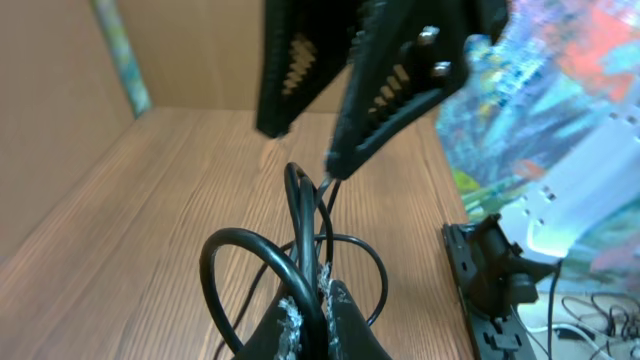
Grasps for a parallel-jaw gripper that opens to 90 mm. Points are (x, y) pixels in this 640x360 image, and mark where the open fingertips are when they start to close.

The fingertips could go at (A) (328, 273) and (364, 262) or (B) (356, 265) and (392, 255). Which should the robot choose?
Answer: B

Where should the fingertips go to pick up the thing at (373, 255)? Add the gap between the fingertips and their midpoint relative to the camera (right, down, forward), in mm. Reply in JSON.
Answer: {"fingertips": [[367, 269], [389, 261]], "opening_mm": 42, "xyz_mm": [94, 139, 531]}

